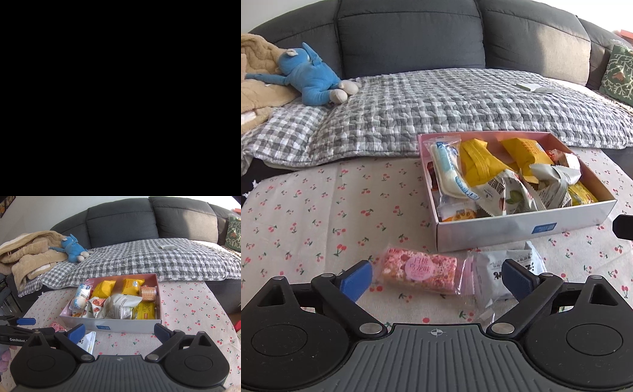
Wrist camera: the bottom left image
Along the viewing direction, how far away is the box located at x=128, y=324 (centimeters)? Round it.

22 cm

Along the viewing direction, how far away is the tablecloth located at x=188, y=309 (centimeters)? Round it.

25 cm

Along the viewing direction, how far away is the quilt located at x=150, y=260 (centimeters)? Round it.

39 cm

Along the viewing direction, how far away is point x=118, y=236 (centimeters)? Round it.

77 cm

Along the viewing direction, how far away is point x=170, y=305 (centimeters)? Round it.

28 cm

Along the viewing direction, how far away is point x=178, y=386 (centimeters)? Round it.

3 cm

